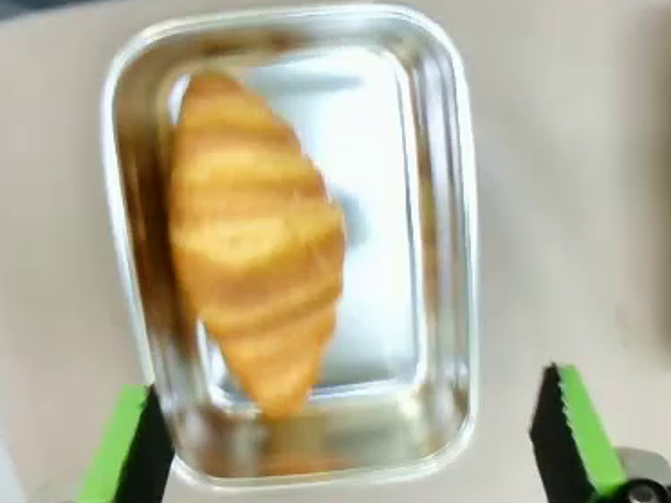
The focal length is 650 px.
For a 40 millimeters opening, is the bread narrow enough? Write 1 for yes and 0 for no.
0
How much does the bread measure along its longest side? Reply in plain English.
Roughly 127 millimeters.
